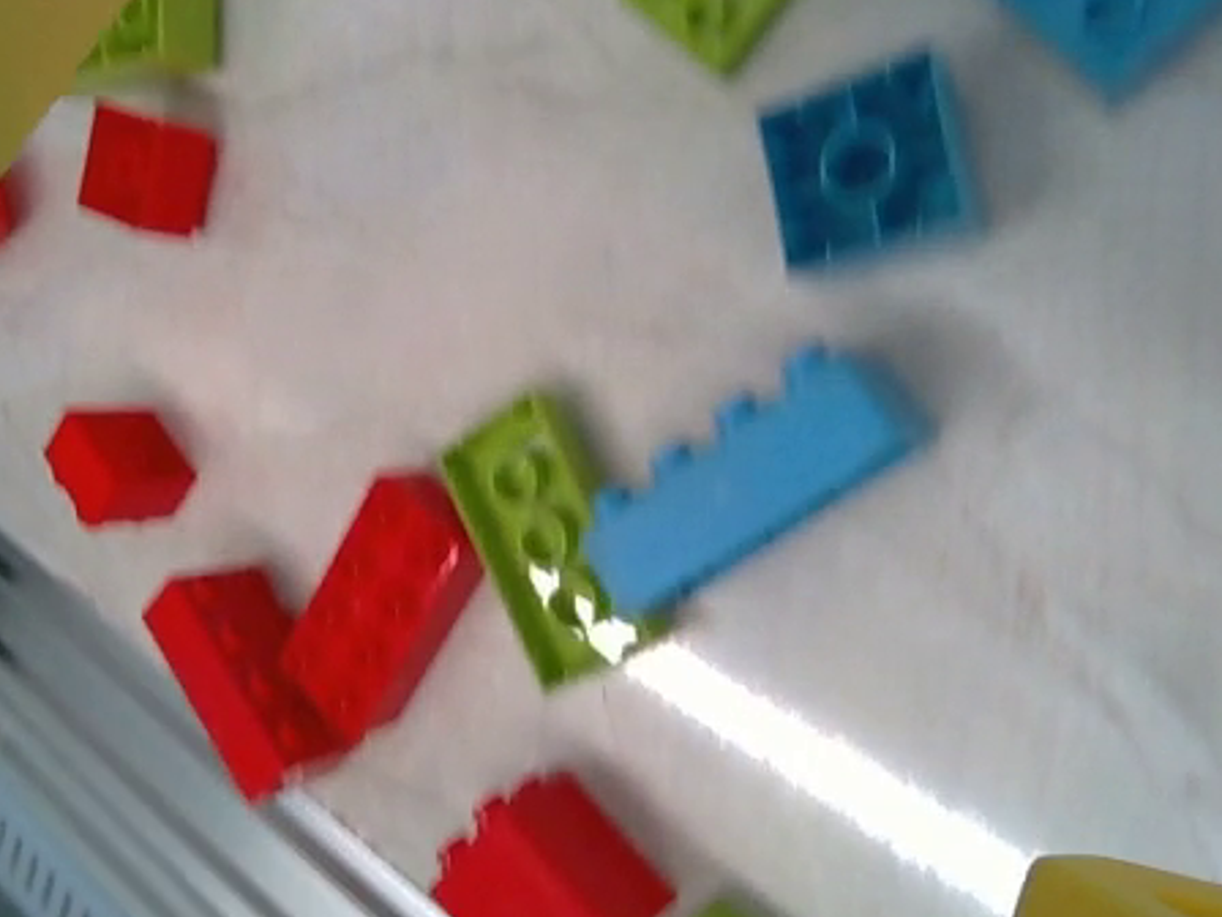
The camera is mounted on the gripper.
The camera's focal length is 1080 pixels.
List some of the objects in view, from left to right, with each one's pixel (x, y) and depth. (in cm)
- red toy brick: [115, 465], 31.1 cm
- red toy brick: [143, 173], 30.1 cm
- red toy brick: [222, 637], 28.7 cm
- red toy brick: [405, 569], 26.1 cm
- green toy brick: [522, 484], 25.3 cm
- blue toy brick: [838, 421], 18.6 cm
- blue toy brick: [874, 162], 19.1 cm

